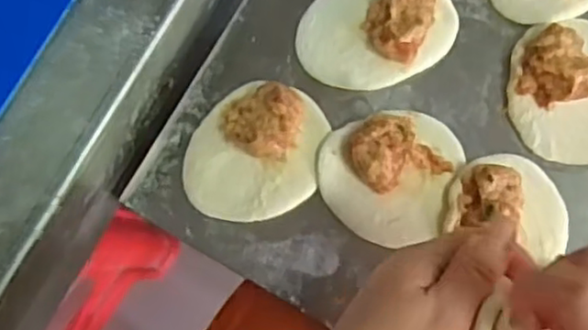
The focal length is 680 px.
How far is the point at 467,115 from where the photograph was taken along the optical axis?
449 mm

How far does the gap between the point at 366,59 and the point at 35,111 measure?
0.677ft

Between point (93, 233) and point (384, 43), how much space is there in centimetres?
23.3

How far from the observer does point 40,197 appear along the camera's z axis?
0.403 meters

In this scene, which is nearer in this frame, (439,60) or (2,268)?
(2,268)

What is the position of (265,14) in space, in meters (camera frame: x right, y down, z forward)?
(-0.019, -0.103, 0.464)

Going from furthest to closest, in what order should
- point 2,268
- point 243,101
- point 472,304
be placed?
point 243,101
point 2,268
point 472,304

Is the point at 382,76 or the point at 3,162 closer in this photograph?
the point at 3,162

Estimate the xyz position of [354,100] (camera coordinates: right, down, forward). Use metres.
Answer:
(0.040, -0.043, 0.451)

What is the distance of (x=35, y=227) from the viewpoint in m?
0.398

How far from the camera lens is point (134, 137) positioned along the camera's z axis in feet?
1.485

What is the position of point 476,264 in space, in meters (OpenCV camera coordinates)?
(0.081, 0.044, 0.301)

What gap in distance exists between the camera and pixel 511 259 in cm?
30.0

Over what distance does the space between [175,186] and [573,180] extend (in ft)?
0.853

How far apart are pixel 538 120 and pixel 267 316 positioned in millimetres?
222

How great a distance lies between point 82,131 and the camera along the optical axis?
0.403m

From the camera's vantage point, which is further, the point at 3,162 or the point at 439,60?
the point at 439,60

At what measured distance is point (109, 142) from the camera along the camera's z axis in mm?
427

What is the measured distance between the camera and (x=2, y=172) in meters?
0.402

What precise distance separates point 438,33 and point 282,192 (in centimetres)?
14.8

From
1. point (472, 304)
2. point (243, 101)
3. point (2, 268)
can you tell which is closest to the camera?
point (472, 304)

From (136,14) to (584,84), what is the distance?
0.921 ft

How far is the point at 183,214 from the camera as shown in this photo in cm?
44.0
